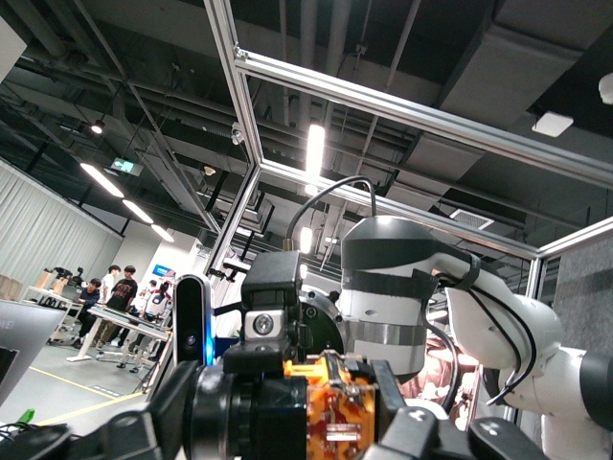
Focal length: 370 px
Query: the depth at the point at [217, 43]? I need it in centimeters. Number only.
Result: 89.0
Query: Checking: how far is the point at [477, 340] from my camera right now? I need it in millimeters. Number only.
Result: 466
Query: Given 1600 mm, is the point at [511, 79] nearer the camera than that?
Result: No.
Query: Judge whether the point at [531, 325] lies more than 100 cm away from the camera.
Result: No.
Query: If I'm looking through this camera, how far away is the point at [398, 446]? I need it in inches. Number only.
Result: 3.6
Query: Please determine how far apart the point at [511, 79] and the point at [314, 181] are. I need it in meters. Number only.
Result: 1.991
